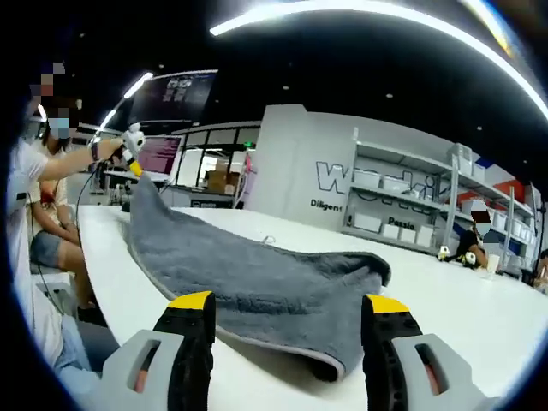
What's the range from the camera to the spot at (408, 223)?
2342mm
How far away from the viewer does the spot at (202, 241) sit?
394mm
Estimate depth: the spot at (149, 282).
185mm
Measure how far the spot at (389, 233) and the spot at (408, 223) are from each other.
548mm
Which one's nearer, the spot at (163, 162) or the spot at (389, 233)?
The spot at (163, 162)
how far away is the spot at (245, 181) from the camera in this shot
2847mm
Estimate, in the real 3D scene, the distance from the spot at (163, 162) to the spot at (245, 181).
2074mm
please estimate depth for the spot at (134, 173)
361mm
